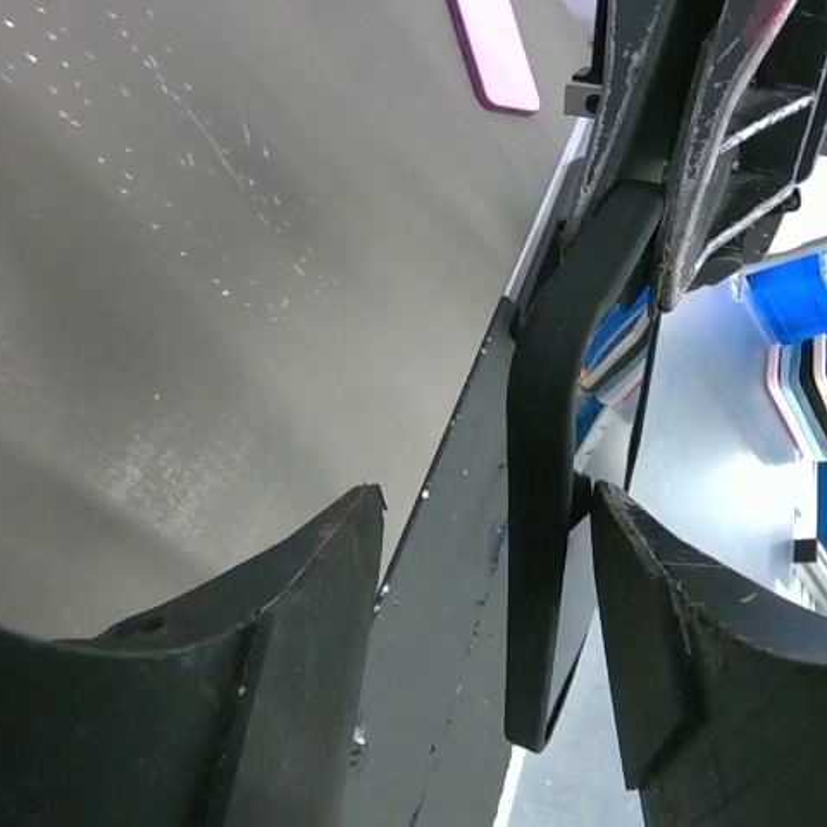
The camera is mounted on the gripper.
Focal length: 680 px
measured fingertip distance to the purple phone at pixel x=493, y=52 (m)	0.418
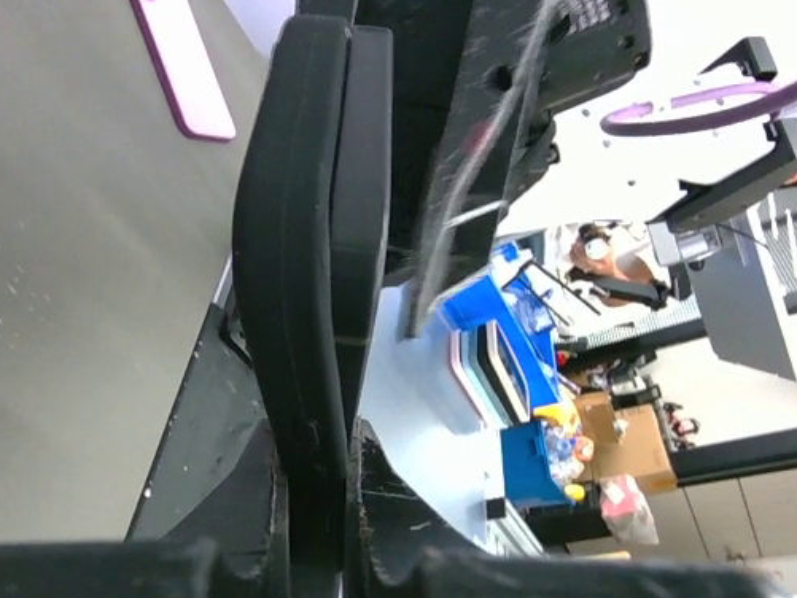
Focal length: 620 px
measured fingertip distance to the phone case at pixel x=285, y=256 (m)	0.076
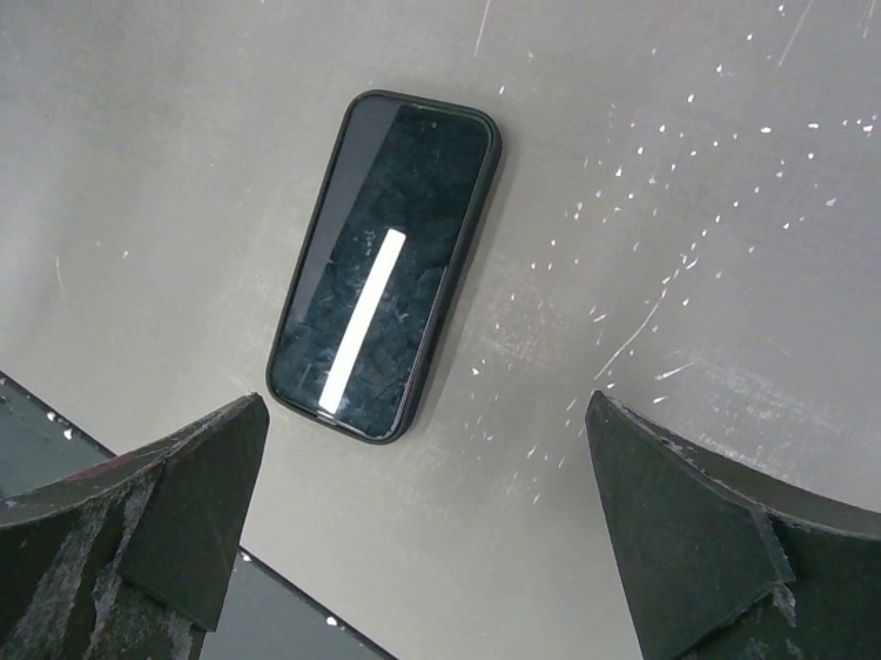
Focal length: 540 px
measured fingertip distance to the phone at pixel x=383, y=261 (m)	0.105
